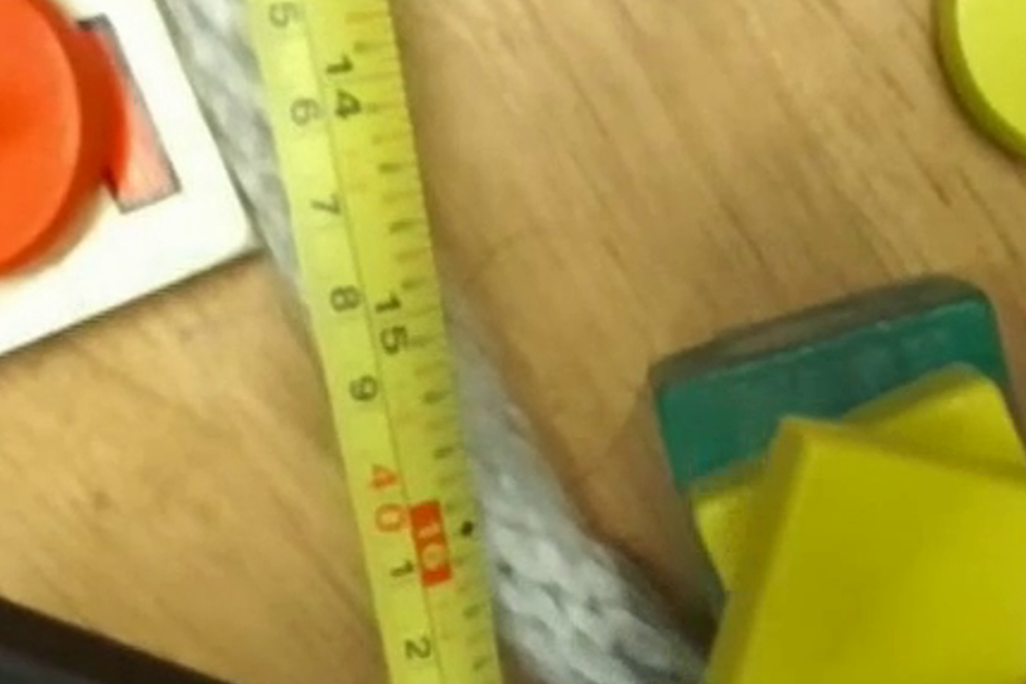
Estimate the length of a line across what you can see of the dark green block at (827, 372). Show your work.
True size: about 3.8 cm
Edges: (656, 430), (996, 317)
Size in pixels = sqrt((996 - 656)^2 + (430 - 317)^2) = 358 px
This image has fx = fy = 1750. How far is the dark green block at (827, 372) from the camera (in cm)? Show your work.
Distance = focal length * true size / size in pixels = 1750 * 3.8 / 358 = 18.6 cm
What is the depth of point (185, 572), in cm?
22.9
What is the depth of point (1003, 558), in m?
0.16
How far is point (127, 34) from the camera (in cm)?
20.1
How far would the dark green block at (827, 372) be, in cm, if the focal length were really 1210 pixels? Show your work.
Distance = focal length * true size / size in pixels = 1210 * 3.8 / 358 = 12.8 cm
